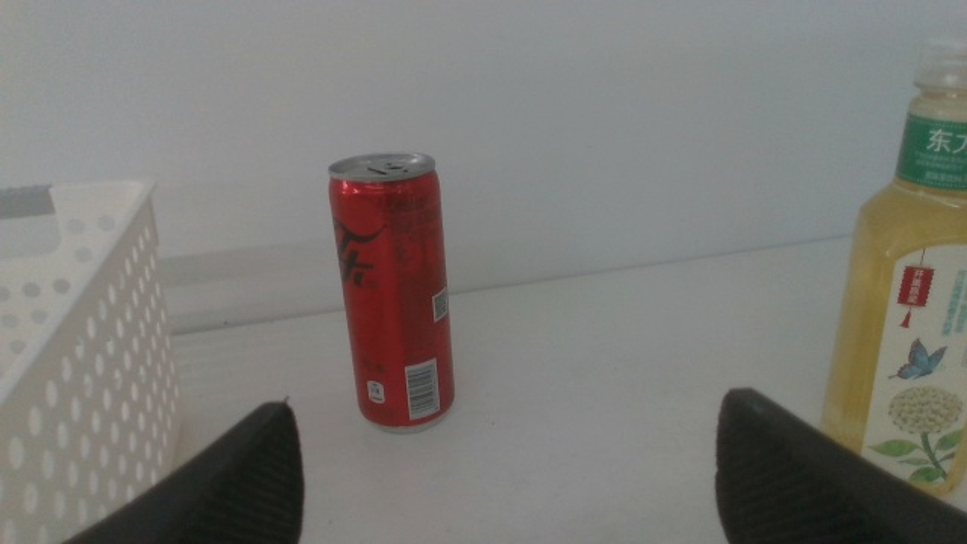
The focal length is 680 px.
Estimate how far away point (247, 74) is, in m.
0.451
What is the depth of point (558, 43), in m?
0.493
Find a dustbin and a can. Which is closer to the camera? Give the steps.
Dustbin: pixel (76, 363), depth ≈ 22.8 cm
Can: pixel (392, 295), depth ≈ 33.5 cm
Depths: 22.8 < 33.5
Closer to the camera: dustbin
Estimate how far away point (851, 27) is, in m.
0.545
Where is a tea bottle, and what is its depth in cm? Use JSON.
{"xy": [907, 287], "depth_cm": 28.3}
